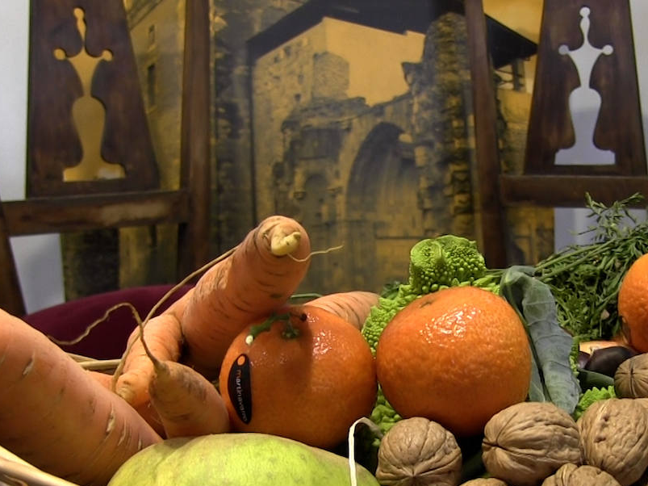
Q: Determine whether the white string @ [355, 479] or the decorative cutout shape @ [88, 115] is closer to the camera. Tell me briefly.
A: That's the white string.
Q: Next: overall length of the decorative cutout shape @ [88, 115]. (in mm) No need to be exact. Tell me briefly.
A: It measures roughly 206 mm.
Q: The decorative cutout shape @ [88, 115] from the white string @ [355, 479], distance, in mm? No need to be exact. Tell me briefly.
A: Best guess: 940 mm.
